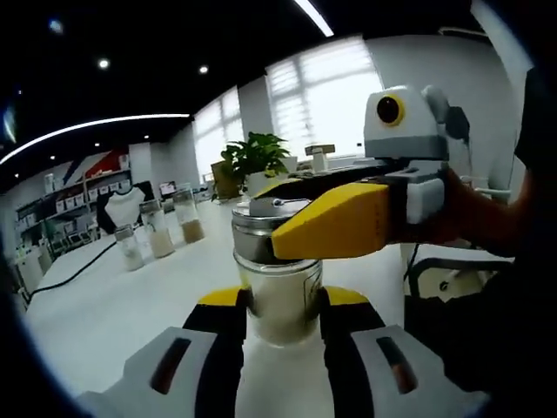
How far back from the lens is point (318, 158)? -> 112.5 cm.
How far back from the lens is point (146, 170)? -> 391.0 cm.
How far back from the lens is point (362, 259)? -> 21.5 cm.
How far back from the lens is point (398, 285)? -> 14.8 cm.
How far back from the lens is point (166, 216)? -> 85.7 cm.
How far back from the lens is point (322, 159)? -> 112.1 cm.
